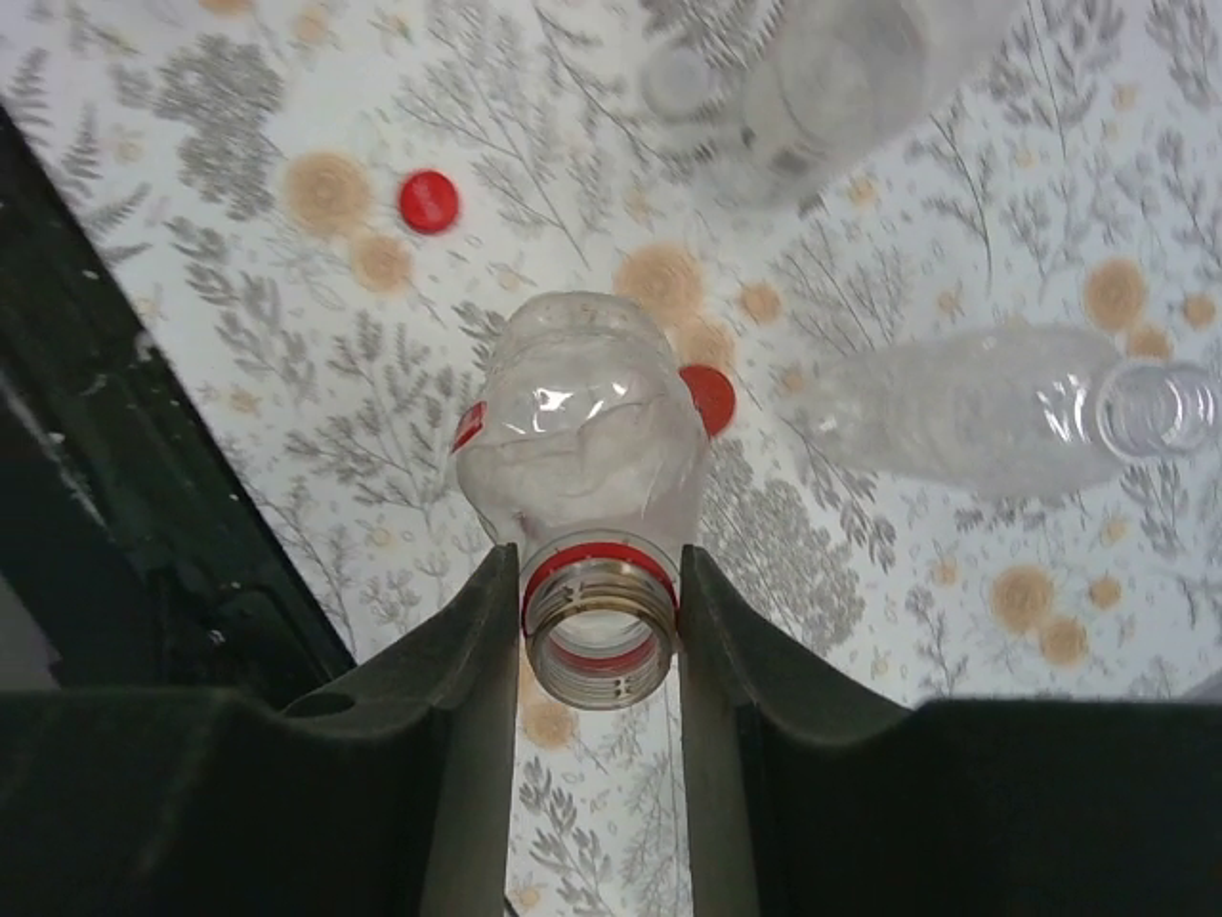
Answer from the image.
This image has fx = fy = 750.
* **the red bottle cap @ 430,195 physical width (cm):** 2.8
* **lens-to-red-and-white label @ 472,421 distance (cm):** 18.0
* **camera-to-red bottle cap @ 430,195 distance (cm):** 36.8
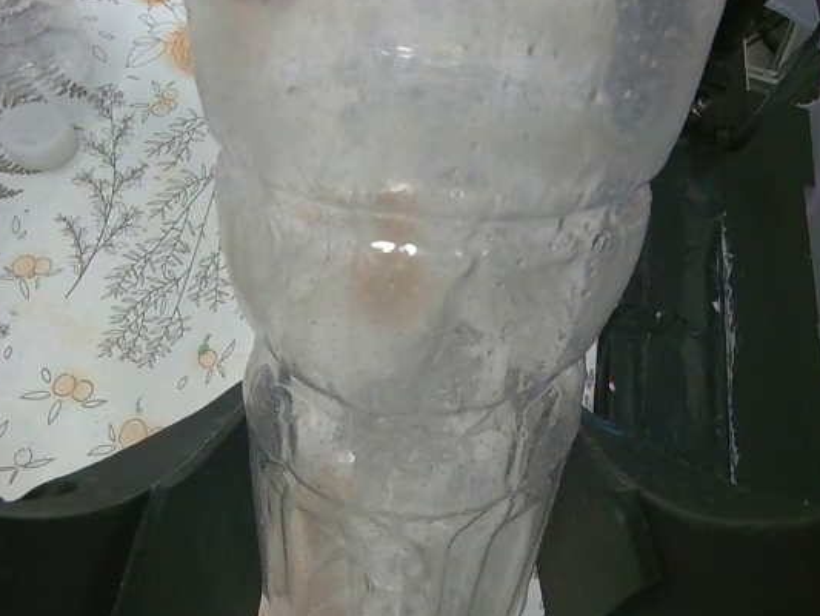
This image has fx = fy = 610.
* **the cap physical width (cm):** 3.2
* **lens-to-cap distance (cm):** 28.4
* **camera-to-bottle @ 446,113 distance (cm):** 5.4
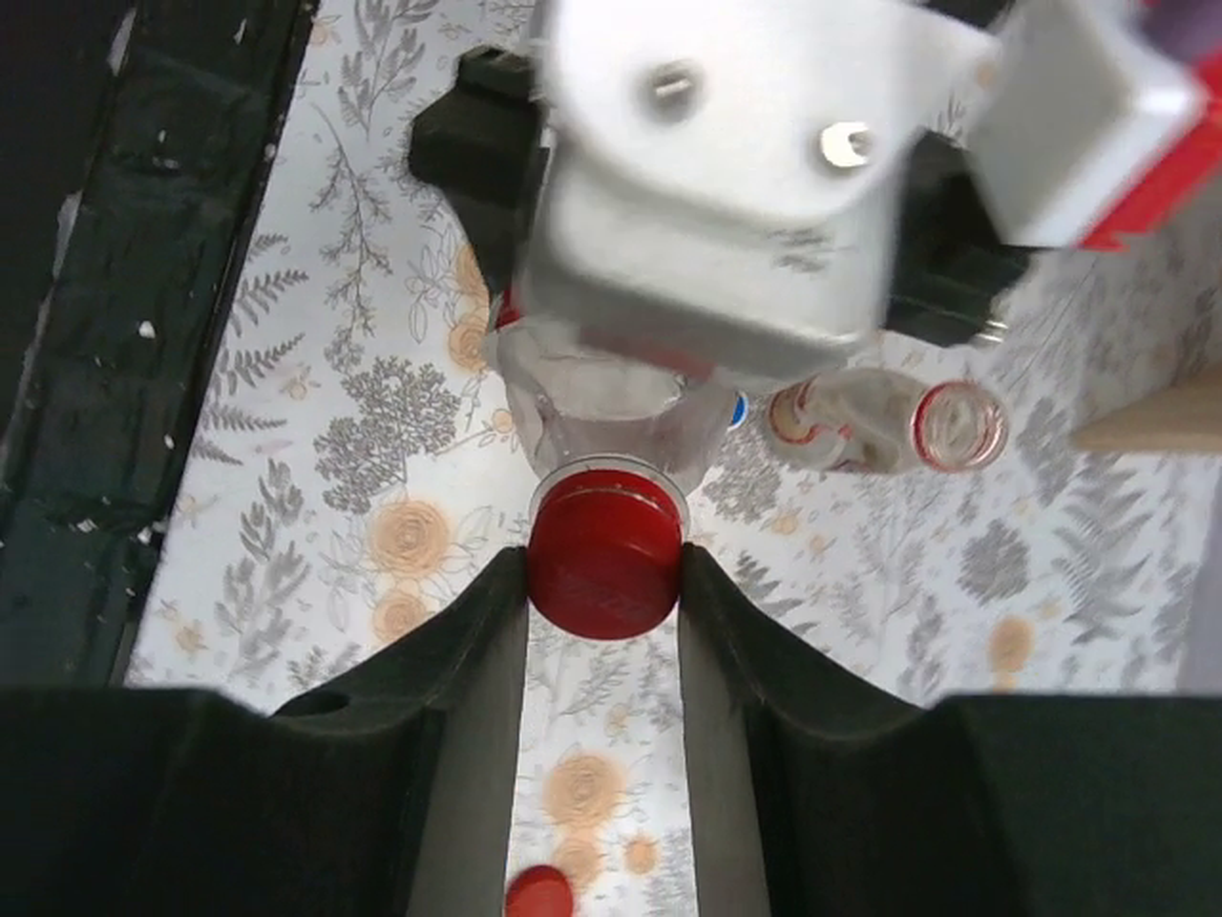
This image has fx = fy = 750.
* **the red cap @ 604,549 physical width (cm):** 2.8
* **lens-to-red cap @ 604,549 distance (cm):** 13.4
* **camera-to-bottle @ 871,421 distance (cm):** 36.1
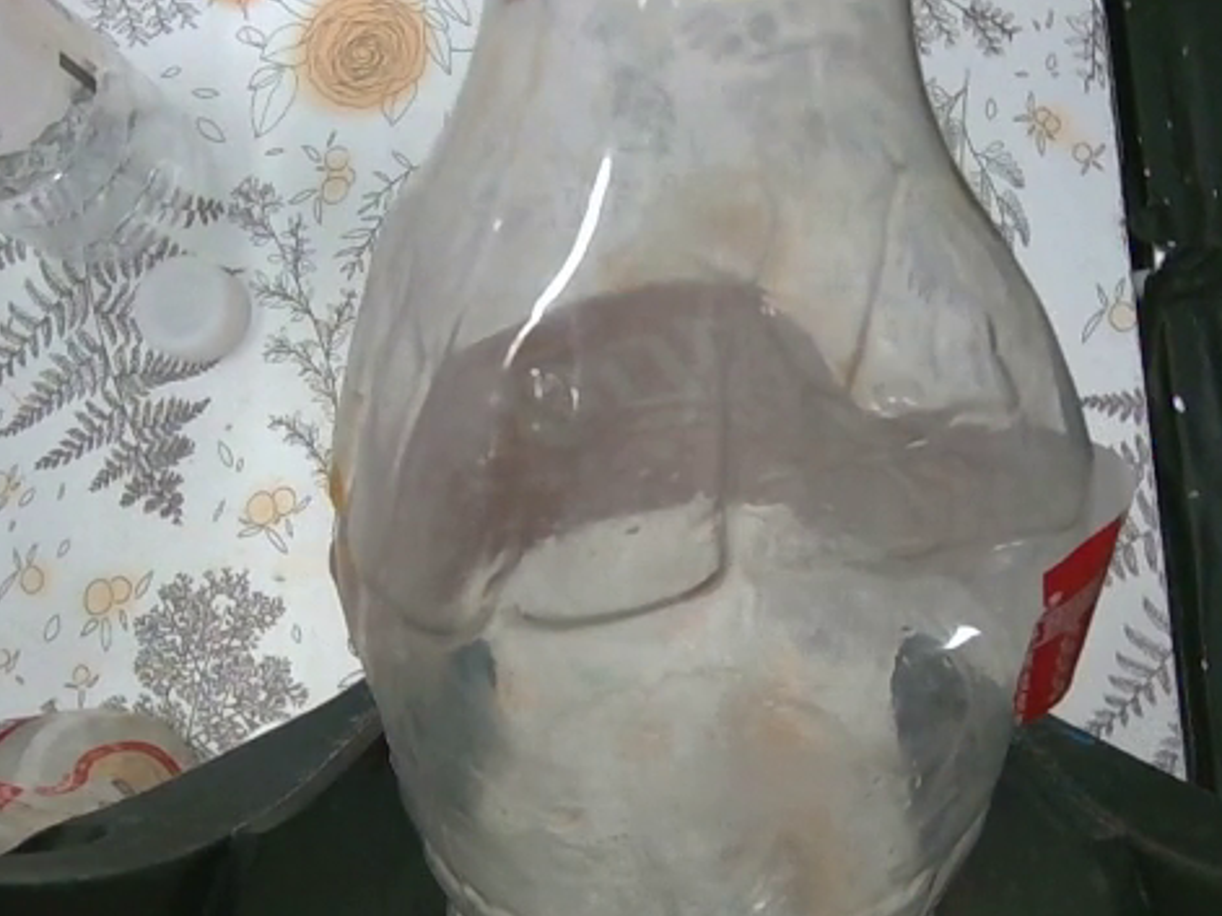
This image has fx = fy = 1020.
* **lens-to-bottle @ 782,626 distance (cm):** 7.7
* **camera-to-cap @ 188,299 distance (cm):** 31.6
